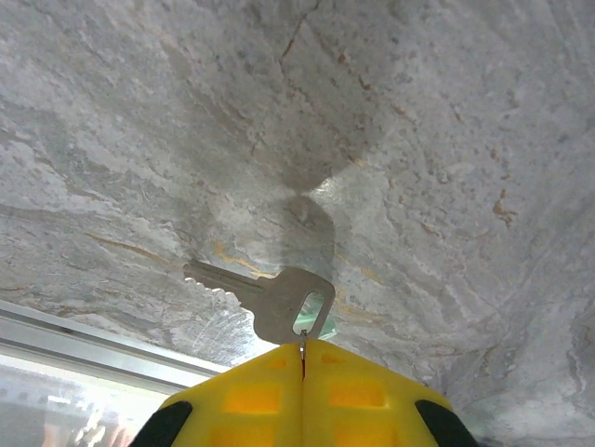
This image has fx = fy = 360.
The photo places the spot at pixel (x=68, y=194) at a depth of 4.2 in.
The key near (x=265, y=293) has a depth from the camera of 4.9 in.
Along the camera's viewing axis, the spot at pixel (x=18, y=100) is 3.3 in out.
